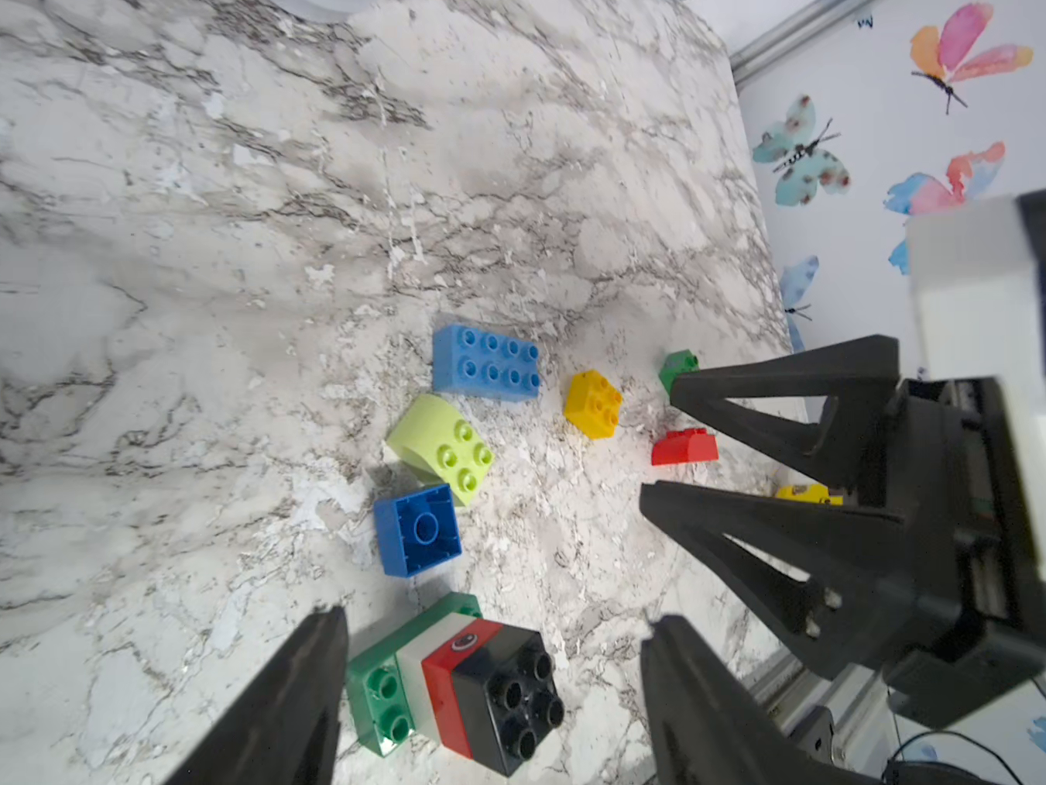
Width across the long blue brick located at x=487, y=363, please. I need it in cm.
around 3.5 cm
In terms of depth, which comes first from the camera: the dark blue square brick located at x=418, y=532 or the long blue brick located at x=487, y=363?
the dark blue square brick
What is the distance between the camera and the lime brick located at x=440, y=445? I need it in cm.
around 25.9 cm
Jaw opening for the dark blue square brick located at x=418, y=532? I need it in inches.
around 1.5 in
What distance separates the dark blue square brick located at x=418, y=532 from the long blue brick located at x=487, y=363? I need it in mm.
around 90 mm
